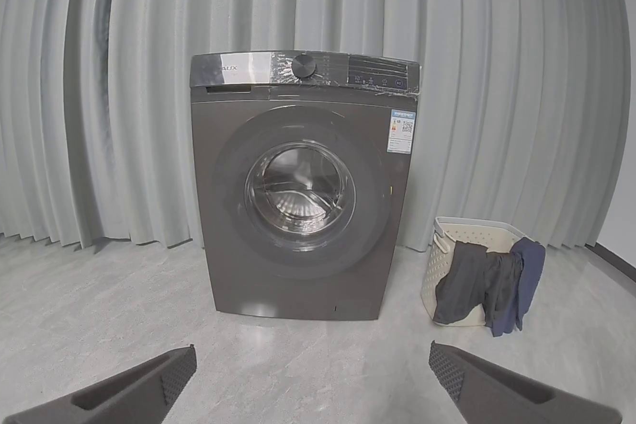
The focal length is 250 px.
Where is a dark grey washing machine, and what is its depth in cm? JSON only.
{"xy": [298, 184], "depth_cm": 65.8}
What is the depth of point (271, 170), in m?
0.643
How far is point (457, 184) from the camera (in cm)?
119.0
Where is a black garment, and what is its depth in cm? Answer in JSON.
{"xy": [477, 282], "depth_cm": 67.5}
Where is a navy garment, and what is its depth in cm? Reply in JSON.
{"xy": [523, 280], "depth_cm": 66.1}
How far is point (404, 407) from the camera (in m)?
0.555
